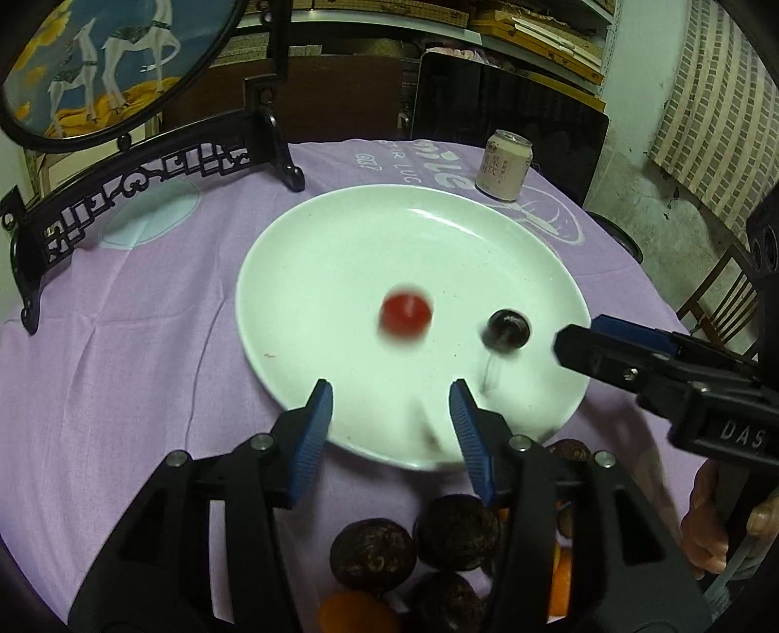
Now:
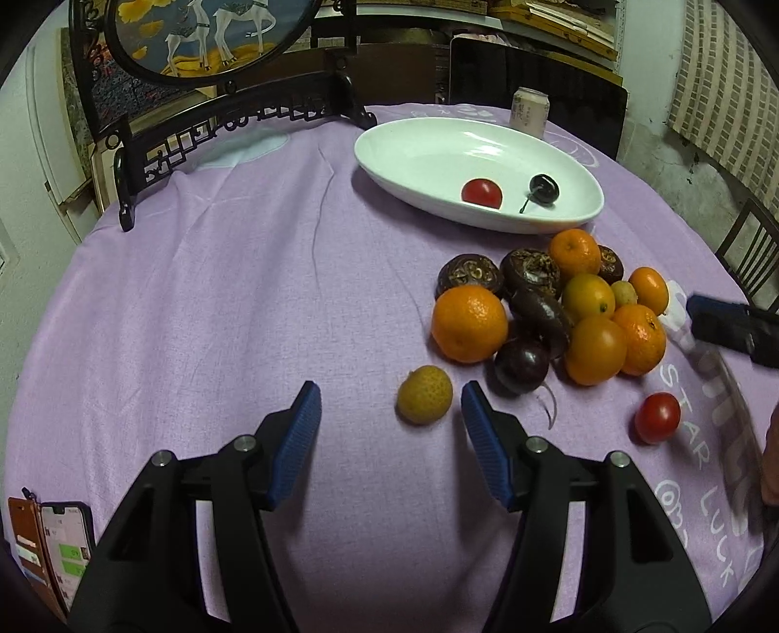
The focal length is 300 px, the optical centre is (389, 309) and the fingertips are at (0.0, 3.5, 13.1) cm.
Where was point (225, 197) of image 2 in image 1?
[109, 320]
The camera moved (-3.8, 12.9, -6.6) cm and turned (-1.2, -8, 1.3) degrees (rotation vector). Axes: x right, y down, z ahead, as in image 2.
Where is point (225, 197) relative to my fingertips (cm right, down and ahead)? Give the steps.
In image 1: (109, 320)
Lens distortion: too large to triangulate
Estimated depth ≈ 26.8 cm
Right of the camera ≈ -17.4 cm
Down from the camera ≈ -11.8 cm
From the fingertips = (right, down, depth) - fingertips = (-17.4, -11.8, 26.8) - (0.0, 3.5, 13.1) = (-17.4, -15.3, 13.7) cm
Is that point where the fingertips would close? no
